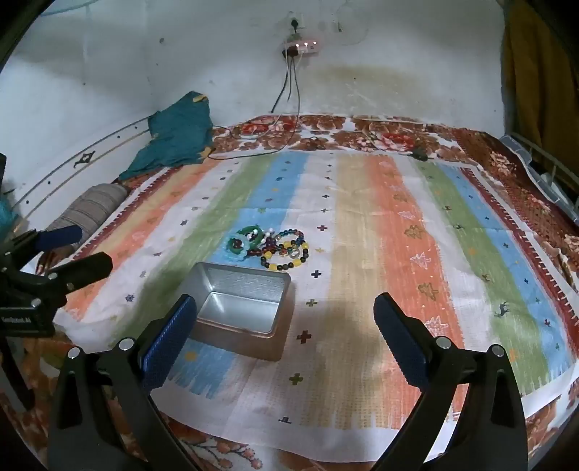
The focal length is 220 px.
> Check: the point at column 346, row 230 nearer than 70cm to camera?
yes
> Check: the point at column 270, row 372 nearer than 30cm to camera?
yes
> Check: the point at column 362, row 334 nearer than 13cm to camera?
no
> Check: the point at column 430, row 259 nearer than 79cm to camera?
yes
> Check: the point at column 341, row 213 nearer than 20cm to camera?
no
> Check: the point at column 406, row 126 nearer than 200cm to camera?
yes
